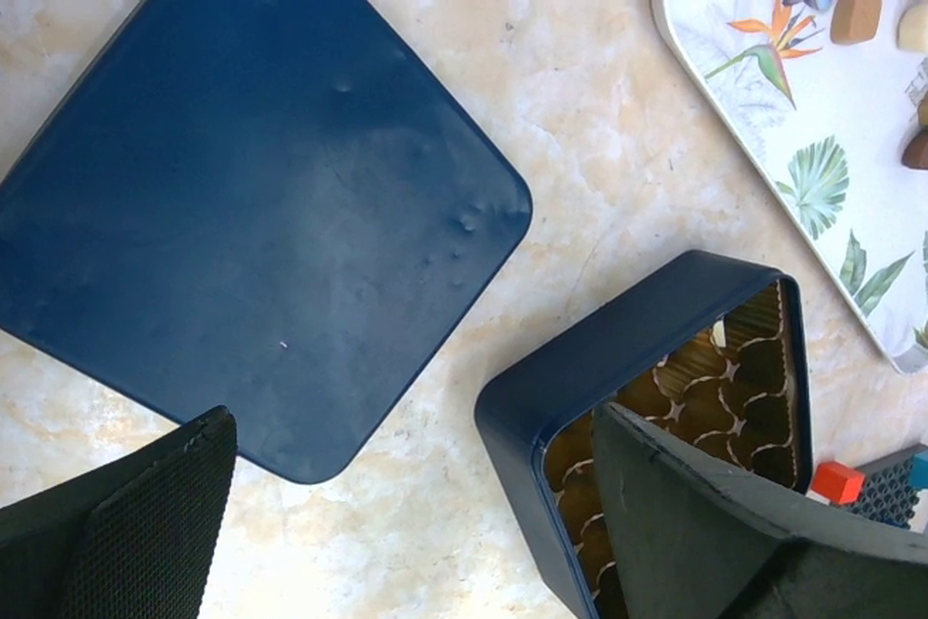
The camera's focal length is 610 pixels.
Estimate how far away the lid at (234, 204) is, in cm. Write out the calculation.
Actual span ≈ 18.5 cm
Endpoints: (76, 85), (434, 355)
Span in pixels = √((434 − 76)² + (355 − 85)²) = 448 px
Distance = focal length × actual span / span in pixels = 610 × 18.5 / 448 = 25.2 cm
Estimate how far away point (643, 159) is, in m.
0.335
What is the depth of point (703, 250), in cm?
37.7
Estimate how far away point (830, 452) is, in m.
0.521
